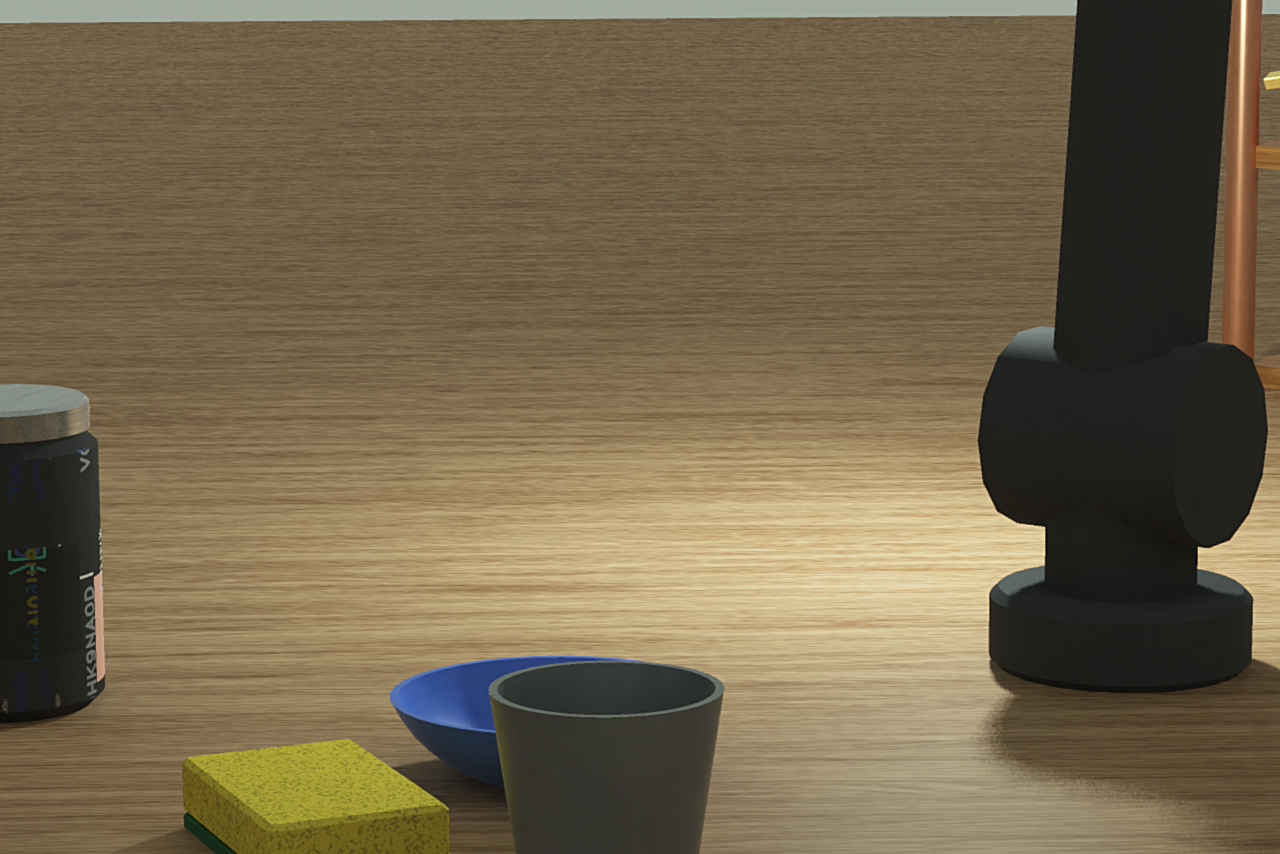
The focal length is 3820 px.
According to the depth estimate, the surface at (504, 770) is 1.30 meters from the camera.
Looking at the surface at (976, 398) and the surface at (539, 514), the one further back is the surface at (976, 398).
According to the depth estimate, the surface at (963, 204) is 3.41 meters from the camera.
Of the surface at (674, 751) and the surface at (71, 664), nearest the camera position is the surface at (674, 751).
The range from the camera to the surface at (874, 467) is 2.16 meters.
